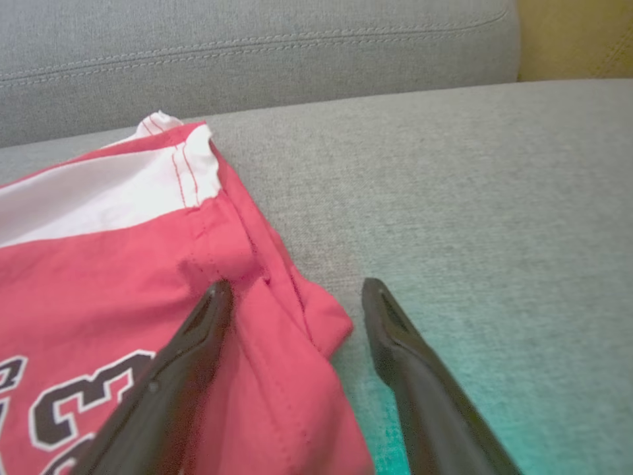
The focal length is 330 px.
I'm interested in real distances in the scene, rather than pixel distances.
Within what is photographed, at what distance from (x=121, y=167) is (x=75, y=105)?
0.18m

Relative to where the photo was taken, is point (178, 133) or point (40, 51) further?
point (40, 51)

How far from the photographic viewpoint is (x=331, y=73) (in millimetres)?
281

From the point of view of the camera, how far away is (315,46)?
0.27 meters

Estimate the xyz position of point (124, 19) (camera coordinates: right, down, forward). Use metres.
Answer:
(-0.156, -0.178, 0.261)

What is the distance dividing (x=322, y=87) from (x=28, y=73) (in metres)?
0.25

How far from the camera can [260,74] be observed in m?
0.28

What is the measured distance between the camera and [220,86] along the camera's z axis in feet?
0.91

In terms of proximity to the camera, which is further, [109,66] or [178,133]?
[109,66]

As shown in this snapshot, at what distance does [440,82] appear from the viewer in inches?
11.51

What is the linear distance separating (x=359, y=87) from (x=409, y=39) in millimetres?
52

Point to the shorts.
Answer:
(66, 276)

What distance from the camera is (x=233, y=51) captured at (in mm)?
268

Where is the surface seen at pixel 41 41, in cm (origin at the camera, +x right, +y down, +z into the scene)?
(-23.1, -16.6, 25.9)

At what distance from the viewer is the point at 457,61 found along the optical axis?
291 millimetres

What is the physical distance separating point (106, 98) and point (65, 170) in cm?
16.1

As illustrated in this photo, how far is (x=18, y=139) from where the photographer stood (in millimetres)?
279
